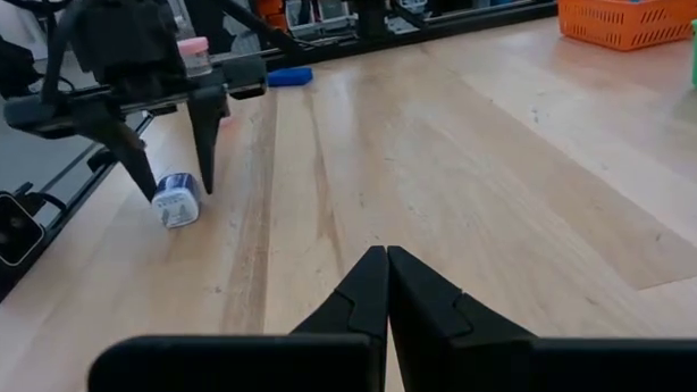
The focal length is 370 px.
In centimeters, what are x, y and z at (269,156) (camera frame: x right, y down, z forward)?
(-8.0, -4.0, 37.4)

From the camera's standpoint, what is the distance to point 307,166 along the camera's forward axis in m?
0.342

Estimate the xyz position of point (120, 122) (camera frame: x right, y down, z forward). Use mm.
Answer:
(-171, -56, 277)

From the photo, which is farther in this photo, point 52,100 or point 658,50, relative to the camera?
point 658,50

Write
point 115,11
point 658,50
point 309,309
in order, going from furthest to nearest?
point 658,50 > point 115,11 > point 309,309

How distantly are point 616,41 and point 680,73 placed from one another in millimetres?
113

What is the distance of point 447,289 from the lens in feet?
0.251

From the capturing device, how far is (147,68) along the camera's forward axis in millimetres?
263

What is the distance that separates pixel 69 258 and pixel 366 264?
11.65 inches

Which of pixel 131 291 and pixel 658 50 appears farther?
pixel 658 50

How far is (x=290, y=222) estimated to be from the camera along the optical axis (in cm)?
27.5

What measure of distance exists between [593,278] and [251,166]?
0.290 m

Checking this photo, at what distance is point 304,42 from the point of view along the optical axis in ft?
2.115

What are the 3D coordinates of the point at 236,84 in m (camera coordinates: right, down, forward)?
(-0.088, -0.087, 0.290)

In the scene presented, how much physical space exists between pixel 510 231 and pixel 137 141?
0.932ft

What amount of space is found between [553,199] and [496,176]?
4.4 centimetres

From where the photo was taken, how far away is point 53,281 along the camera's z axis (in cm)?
26.4

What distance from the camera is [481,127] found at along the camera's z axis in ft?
1.133

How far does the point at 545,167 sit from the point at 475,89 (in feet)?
0.606

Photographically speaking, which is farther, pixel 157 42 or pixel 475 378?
pixel 157 42

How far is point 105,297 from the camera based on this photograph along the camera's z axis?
0.241 meters

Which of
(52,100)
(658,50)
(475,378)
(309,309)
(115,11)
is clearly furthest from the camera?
(658,50)

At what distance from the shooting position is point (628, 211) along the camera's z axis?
8.67 inches
